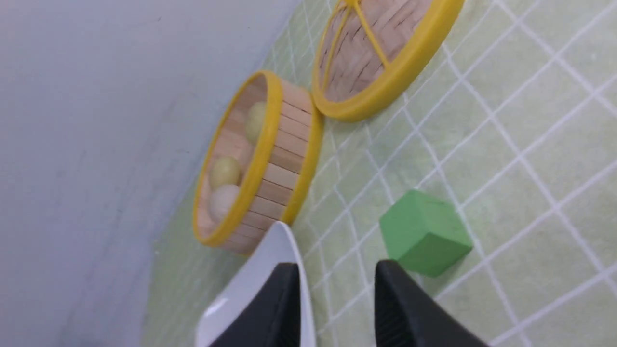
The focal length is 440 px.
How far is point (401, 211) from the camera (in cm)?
26.5
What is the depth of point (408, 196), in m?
0.27
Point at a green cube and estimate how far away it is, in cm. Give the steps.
Location: (427, 241)
Edges: (397, 201), (449, 267)
Size in the image = sqrt((449 - 397)**2 + (267 - 201)**2) = 84 px
Physical size ~ 5.0 cm
Distance = focal length * physical size / size in the image = 440 * 5.0 / 84 = 26.2 cm
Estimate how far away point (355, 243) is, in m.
0.36
